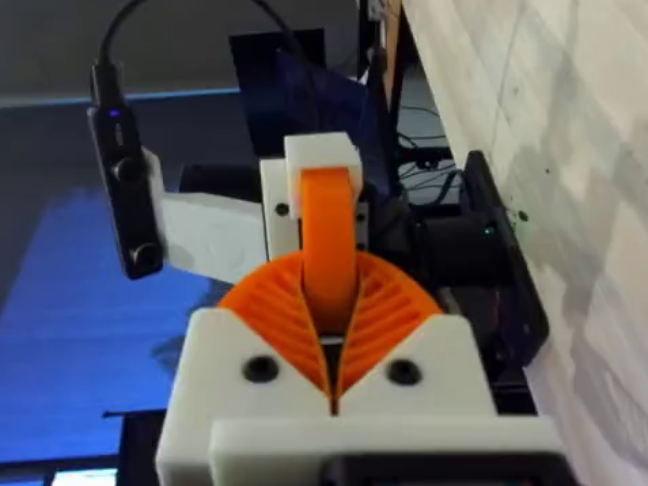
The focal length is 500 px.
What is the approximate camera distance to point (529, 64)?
0.373 m

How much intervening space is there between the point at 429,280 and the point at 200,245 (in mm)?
196

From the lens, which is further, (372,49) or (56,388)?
(56,388)

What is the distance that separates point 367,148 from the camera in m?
1.001

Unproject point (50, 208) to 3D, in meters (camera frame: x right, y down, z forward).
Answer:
(-1.774, -0.226, 3.211)

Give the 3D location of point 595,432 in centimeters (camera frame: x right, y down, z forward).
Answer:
(17.0, 11.9, 31.4)

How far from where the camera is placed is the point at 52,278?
2.936m

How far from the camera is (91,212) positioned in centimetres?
319.9

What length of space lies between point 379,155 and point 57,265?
8.817 feet

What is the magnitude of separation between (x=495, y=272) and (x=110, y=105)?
324 mm

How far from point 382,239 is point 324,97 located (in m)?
0.734

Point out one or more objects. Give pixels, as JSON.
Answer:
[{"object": "holder", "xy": [318, 159]}]

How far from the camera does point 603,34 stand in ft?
0.923

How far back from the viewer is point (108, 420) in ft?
8.255

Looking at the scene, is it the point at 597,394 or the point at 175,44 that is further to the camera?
the point at 175,44

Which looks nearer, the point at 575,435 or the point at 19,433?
the point at 575,435

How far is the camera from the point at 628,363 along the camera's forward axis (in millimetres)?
275

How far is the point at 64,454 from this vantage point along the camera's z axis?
7.974 ft
